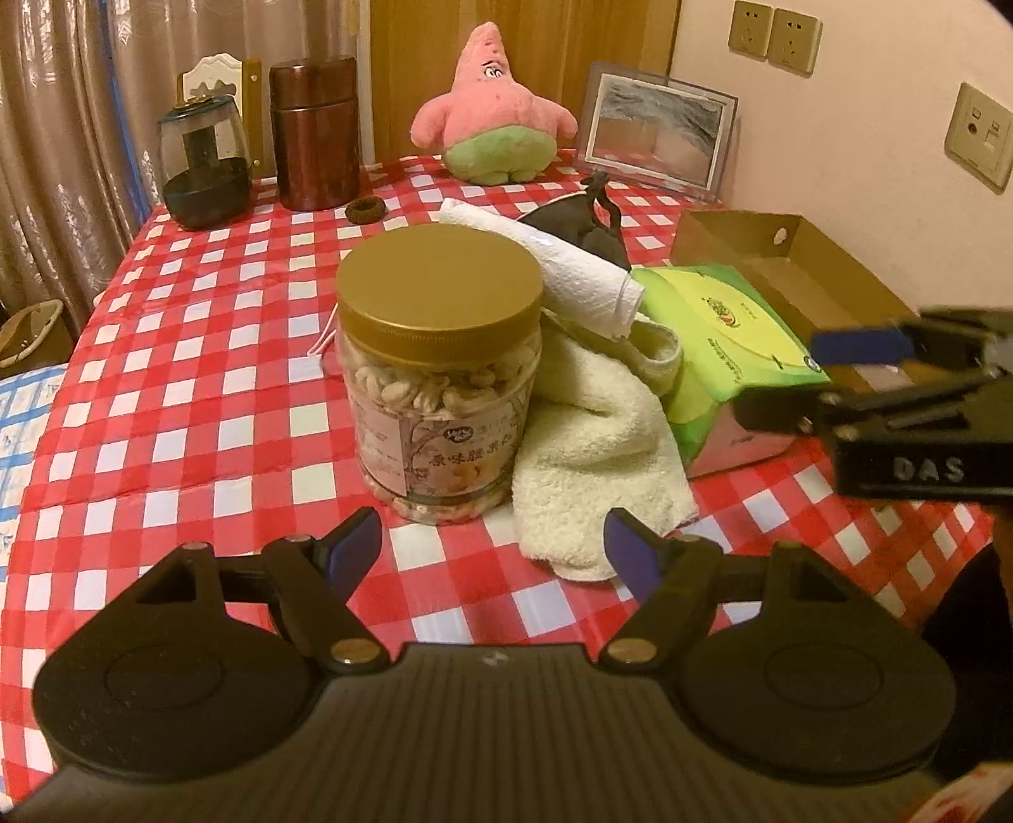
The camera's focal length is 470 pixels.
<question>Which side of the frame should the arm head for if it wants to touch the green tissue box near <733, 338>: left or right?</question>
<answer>Right</answer>
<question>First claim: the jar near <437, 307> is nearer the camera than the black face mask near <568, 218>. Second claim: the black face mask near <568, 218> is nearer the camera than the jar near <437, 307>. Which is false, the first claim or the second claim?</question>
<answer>The second claim</answer>
